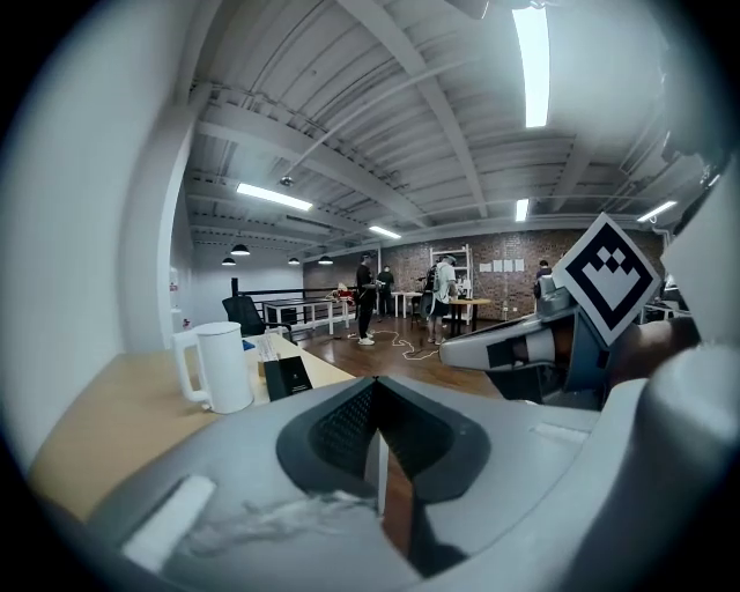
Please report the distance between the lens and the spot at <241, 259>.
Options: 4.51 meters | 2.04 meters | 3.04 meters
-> 4.51 meters
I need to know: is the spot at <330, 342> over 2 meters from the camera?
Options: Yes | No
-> Yes
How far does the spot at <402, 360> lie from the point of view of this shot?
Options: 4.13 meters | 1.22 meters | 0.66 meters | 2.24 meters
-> 2.24 meters
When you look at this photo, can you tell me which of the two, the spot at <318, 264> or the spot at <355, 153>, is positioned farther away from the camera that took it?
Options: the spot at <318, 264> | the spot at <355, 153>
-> the spot at <318, 264>
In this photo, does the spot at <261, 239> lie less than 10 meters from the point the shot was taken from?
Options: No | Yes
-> Yes
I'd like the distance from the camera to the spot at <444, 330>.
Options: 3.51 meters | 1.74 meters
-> 3.51 meters
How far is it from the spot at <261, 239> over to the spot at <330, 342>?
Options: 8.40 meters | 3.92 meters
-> 3.92 meters
